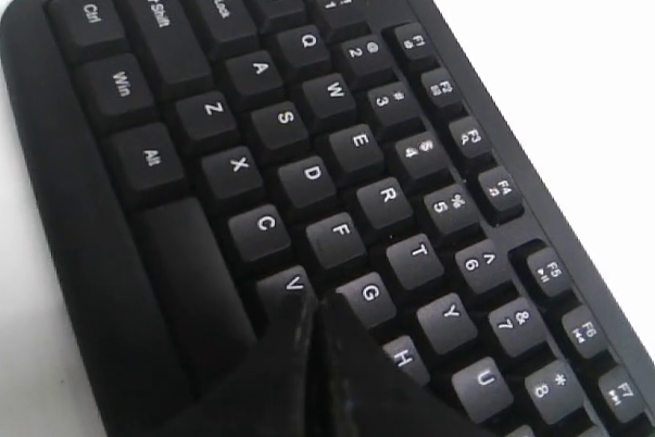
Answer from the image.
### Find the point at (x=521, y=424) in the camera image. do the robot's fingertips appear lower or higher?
higher

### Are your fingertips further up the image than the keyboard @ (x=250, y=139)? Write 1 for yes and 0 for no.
0

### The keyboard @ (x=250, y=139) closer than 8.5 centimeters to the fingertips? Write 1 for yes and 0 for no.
1

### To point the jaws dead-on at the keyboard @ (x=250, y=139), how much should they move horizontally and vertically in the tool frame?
1.7 centimeters left, 3.8 centimeters up

